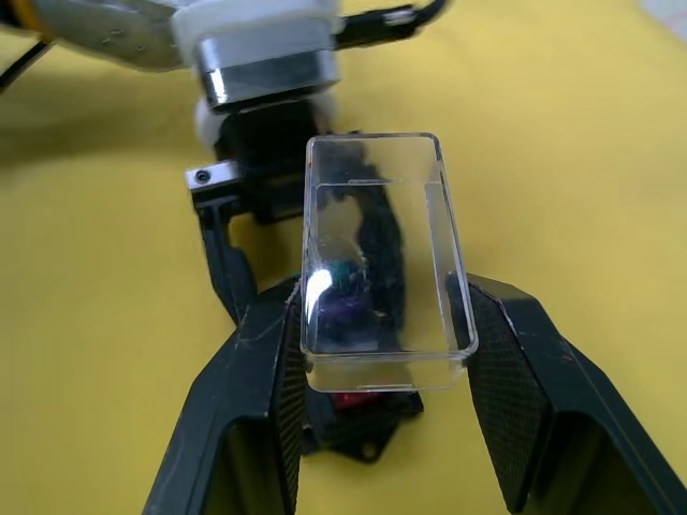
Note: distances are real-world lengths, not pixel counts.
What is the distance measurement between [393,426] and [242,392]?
0.11 meters

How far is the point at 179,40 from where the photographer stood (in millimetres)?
140

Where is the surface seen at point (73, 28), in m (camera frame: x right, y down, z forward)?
(-0.124, -0.104, 0.190)

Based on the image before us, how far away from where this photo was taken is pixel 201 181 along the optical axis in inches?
6.28

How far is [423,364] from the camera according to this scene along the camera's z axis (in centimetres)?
8.1

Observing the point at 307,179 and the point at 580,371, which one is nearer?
the point at 580,371

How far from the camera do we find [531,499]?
0.214 feet

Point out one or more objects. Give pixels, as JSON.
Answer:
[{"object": "clear cover", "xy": [381, 261]}]

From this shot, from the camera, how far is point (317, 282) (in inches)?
3.49

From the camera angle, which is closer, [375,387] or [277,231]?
[375,387]

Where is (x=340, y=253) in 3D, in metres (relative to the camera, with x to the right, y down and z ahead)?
(-0.001, 0.000, 0.093)

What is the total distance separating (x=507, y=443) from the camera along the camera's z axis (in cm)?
7.0

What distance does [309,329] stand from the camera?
82 mm

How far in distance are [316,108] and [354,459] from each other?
0.13 m

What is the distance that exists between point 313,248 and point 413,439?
0.329ft

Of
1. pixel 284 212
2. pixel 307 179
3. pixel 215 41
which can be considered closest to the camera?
pixel 307 179

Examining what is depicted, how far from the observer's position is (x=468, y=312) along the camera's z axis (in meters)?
0.09
